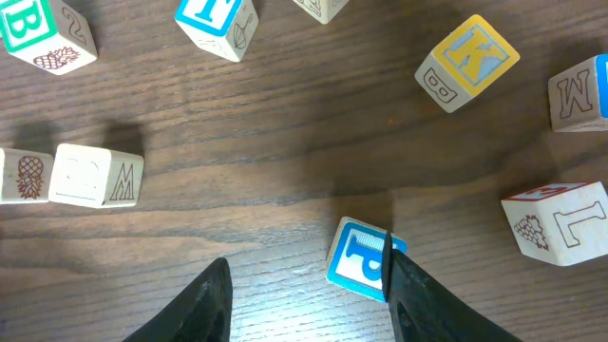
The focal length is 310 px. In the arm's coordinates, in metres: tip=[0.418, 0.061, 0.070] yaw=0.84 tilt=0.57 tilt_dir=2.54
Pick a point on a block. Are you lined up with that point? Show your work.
Block: pixel (473, 56)
Going straight down, the gripper lands at: (312, 251)
Gap right in the picture: about 0.077 m
Gap up in the picture: about 0.093 m
Picture right, in the arm's axes = (cos(yaw), sin(yaw)) = (cos(0.84), sin(0.84)) = (0.667, 0.745)
Picture up, in the arm's axes = (-sin(yaw), cos(yaw)) = (-0.745, 0.667)
Move = gap right * picture right + gap up * picture up = 0.077 * (0.667, 0.745) + 0.093 * (-0.745, 0.667) = (-0.018, 0.119) m
Goal = tip + move = (0.418, 0.061) + (-0.018, 0.119) = (0.400, 0.180) m
Length of the move = sqrt((-0.018)^2 + 0.119^2) = 0.120 m
Lined up (within 0.02 m)? 0.120 >= 0.02, so no
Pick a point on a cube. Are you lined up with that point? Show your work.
Cube: pixel (96, 179)
Going straight down, the gripper lands at: (312, 251)
Gap right in the picture: about -0.107 m
Gap up in the picture: about 0.037 m
Picture right, in the arm's axes = (cos(yaw), sin(yaw)) = (cos(0.84), sin(0.84)) = (0.667, 0.745)
Picture up, in the arm's axes = (-sin(yaw), cos(yaw)) = (-0.745, 0.667)
Move = gap right * picture right + gap up * picture up = -0.107 * (0.667, 0.745) + 0.037 * (-0.745, 0.667) = (-0.099, -0.055) m
Goal = tip + move = (0.418, 0.061) + (-0.099, -0.055) = (0.319, 0.006) m
Length of the move = sqrt((-0.099)^2 + (-0.055)^2) = 0.113 m
Lined up (within 0.02 m)? 0.113 >= 0.02, so no
